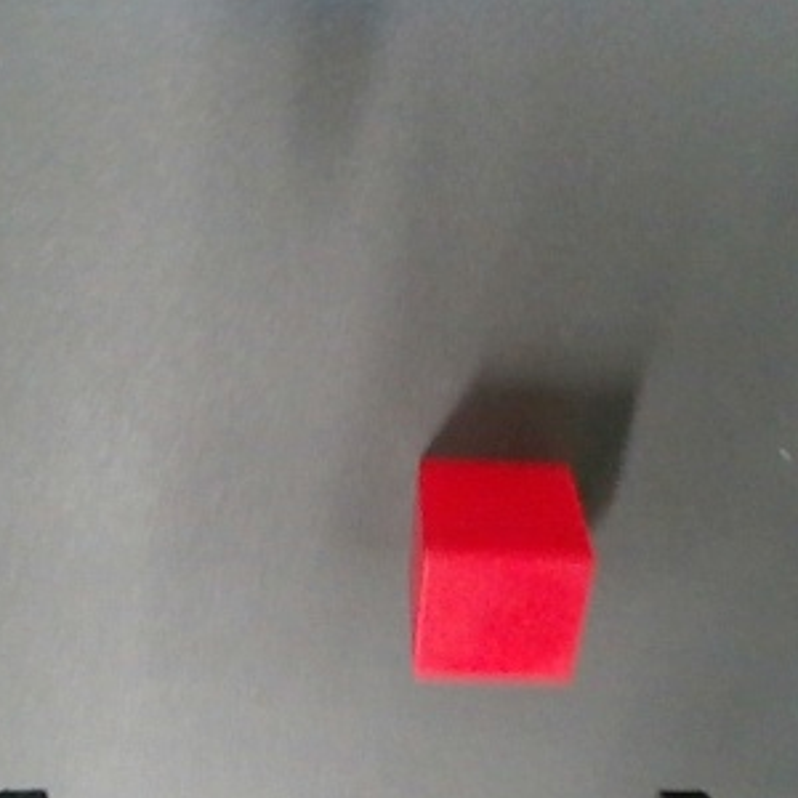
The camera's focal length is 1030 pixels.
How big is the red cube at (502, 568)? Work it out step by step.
Real size ≈ 4.9 cm
Endpoints: (499, 679), (505, 460)
Size in the image = √((505 - 499)² + (679 - 460)²) = 219 px
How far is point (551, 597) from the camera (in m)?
0.209
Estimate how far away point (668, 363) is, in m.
0.224
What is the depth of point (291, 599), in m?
0.259
